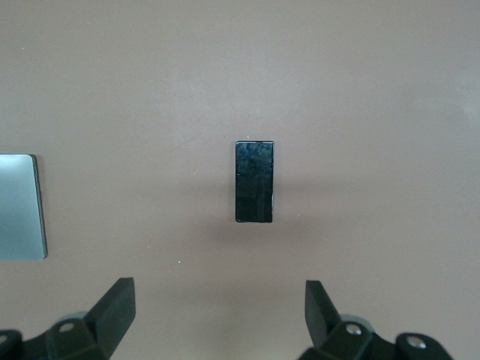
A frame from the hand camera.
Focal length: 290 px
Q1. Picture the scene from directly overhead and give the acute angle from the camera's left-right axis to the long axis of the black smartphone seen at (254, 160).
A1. 90°

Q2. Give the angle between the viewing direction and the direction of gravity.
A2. 8°

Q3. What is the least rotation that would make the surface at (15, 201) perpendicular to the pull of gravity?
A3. 1°

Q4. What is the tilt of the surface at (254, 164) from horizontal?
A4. 0°

